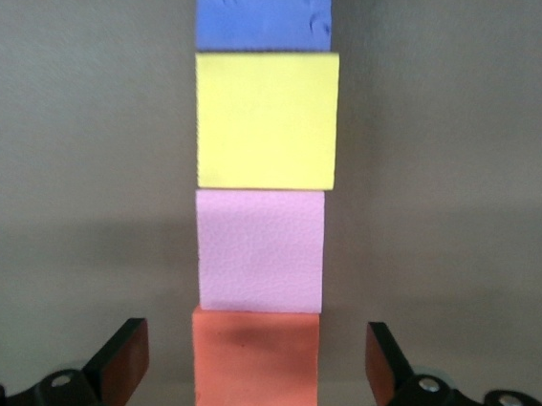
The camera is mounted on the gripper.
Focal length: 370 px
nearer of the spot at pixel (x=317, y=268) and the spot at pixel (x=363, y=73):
the spot at pixel (x=317, y=268)
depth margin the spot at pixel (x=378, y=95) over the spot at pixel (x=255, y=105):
51mm
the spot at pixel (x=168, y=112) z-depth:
229mm
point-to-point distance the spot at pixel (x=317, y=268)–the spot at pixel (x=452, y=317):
121mm
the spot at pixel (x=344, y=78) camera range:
215mm
